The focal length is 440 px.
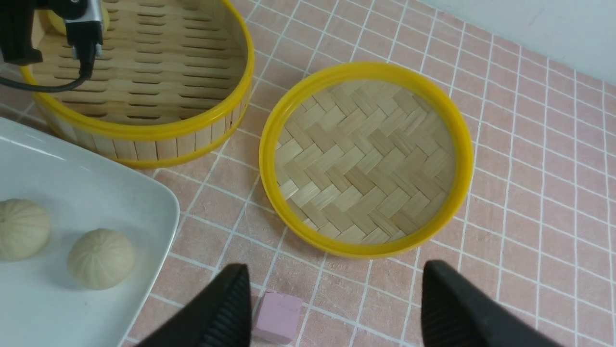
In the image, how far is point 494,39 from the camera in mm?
687

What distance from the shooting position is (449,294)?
3.76 inches

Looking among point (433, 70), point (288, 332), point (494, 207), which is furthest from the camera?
point (433, 70)

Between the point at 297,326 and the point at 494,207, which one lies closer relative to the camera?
the point at 297,326

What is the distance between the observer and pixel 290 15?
608 mm

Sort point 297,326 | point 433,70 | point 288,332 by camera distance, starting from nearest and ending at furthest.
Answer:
point 288,332 < point 297,326 < point 433,70

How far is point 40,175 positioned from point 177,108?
14.3cm

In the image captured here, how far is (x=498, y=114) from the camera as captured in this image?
0.609 m

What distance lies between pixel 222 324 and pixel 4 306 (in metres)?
0.369

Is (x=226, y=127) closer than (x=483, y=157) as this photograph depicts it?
Yes

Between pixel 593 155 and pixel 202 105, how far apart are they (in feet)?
1.748

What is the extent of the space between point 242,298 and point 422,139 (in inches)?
16.14

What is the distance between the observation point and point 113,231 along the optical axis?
38.1 centimetres

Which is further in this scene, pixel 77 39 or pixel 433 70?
pixel 433 70

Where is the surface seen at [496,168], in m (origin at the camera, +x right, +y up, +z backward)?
(0.231, 0.016, -0.563)

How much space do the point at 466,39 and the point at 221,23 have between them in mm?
375

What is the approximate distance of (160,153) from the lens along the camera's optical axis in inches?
16.96

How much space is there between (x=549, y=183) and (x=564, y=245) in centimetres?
8.4

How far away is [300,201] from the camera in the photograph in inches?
18.44

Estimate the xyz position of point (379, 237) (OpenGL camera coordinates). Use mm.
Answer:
(64, -58, -452)

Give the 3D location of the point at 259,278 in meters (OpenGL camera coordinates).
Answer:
(-0.056, -0.094, -0.424)

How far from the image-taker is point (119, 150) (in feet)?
1.376

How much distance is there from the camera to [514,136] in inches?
23.49
